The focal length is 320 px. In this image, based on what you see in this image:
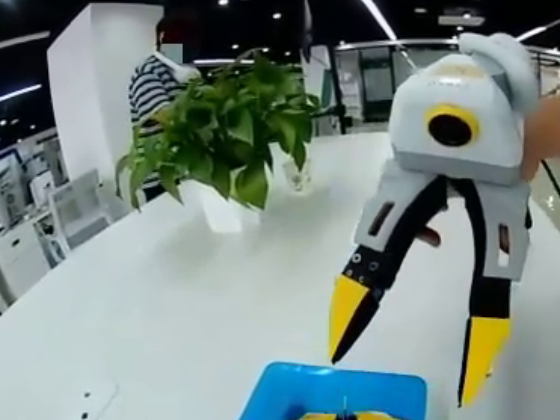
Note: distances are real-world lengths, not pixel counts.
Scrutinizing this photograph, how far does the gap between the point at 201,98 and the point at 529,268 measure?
60.3 centimetres

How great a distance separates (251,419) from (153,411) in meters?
0.14

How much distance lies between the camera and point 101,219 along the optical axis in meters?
2.21

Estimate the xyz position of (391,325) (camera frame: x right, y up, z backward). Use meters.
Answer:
(0.116, -0.120, -0.303)

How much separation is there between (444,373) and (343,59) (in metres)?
6.65

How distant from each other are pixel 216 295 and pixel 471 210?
0.36m

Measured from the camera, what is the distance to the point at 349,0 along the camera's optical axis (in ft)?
13.73

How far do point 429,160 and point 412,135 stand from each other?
21mm

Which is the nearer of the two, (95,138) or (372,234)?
(372,234)

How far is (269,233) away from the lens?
1.966 feet

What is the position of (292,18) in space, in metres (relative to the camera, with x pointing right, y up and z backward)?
(0.031, 3.140, -4.559)

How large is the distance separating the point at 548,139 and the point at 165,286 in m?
0.54

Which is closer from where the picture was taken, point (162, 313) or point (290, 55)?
point (162, 313)

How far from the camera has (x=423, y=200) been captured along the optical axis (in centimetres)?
18.2

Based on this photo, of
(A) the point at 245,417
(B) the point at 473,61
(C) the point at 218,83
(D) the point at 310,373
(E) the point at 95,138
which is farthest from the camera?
(E) the point at 95,138

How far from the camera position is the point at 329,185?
0.83 m

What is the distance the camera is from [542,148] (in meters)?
0.18

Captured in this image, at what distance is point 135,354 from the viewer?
1.135 ft

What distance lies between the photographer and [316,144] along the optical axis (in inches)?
60.39

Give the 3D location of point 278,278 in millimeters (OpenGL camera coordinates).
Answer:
(-3, -96, -442)

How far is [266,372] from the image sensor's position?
217 millimetres

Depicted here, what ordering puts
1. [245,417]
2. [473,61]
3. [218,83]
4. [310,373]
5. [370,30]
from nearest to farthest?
1. [473,61]
2. [245,417]
3. [310,373]
4. [218,83]
5. [370,30]
